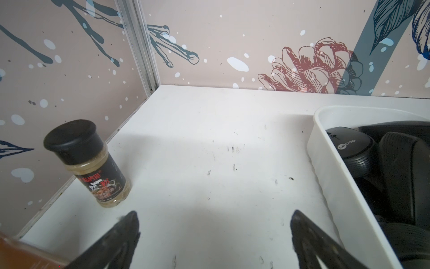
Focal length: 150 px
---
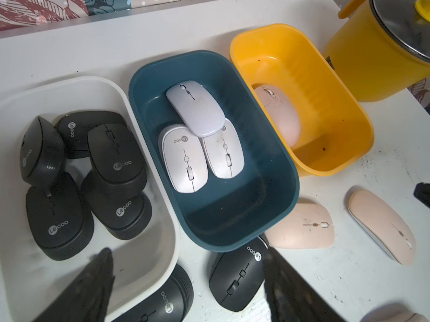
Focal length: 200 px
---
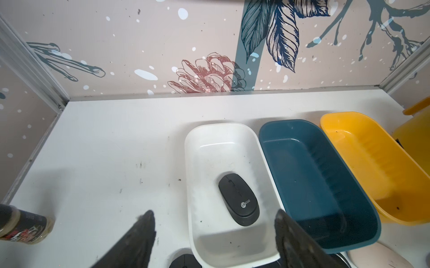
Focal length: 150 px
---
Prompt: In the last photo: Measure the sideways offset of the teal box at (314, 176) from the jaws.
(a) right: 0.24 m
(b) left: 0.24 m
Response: a

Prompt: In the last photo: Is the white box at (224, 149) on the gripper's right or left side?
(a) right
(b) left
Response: a

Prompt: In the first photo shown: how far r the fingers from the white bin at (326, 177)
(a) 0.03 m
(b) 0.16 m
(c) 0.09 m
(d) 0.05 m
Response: b

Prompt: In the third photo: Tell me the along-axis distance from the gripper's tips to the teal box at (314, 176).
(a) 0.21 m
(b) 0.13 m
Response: a

